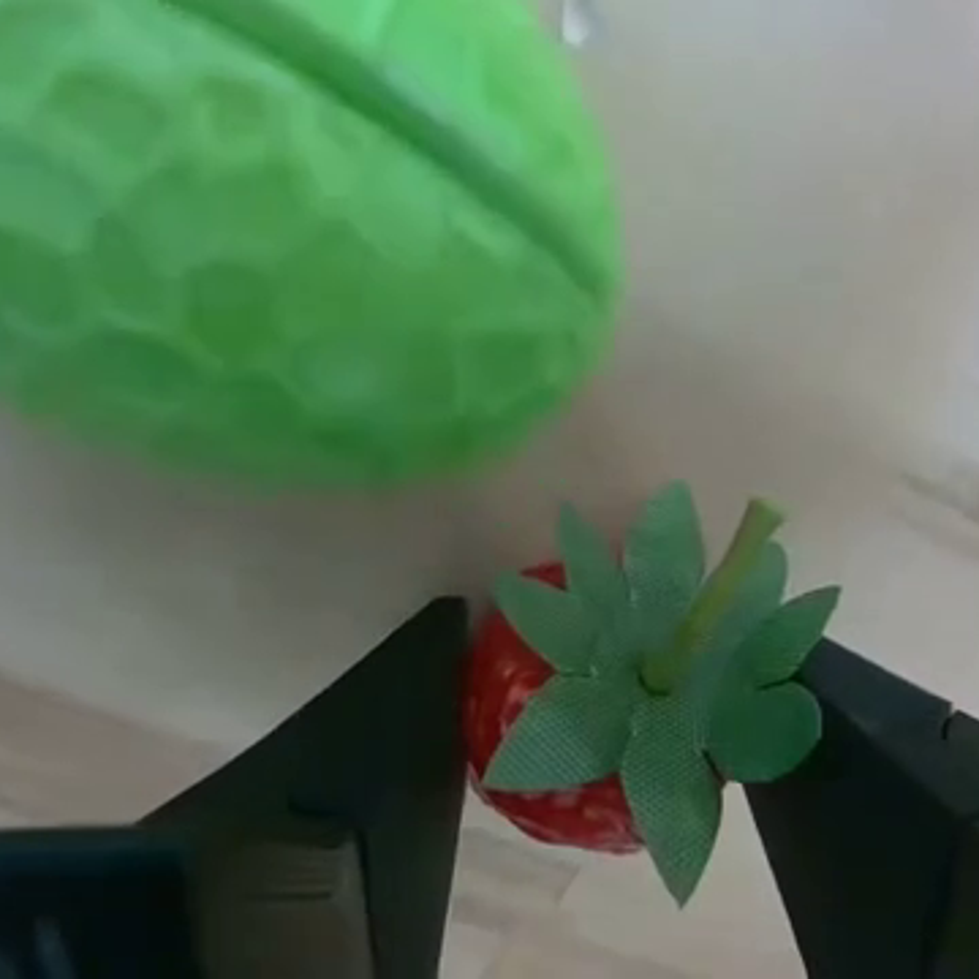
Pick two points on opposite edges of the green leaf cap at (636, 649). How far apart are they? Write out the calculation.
Actual size: about 3.5 cm
Edge pixels: (512, 574), (807, 754)
Size in pixels = sqrt((807 - 512)^2 + (754 - 574)^2) = 346 px
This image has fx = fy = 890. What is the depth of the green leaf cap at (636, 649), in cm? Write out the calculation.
Distance = focal length * actual size / size in pixels = 890 * 3.5 / 346 = 9.0 cm
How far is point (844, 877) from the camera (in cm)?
7.6
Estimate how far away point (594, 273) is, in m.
0.066
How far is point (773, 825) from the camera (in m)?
0.091
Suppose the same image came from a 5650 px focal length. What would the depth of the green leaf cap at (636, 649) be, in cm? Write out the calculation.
Distance = focal length * actual size / size in pixels = 5650 * 3.5 / 346 = 57.2 cm
